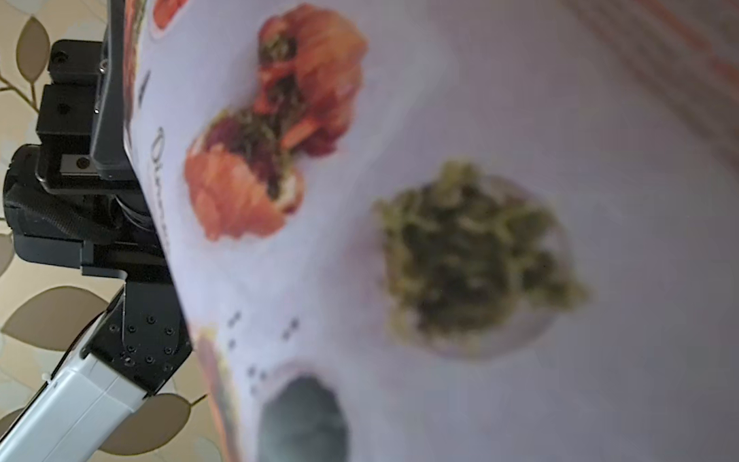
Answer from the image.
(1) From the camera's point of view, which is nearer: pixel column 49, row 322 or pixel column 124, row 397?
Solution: pixel column 124, row 397
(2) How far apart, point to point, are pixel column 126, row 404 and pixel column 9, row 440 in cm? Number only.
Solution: 9.2
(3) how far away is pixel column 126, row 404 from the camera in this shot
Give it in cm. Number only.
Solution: 31.2
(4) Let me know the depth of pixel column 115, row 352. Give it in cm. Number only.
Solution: 30.0
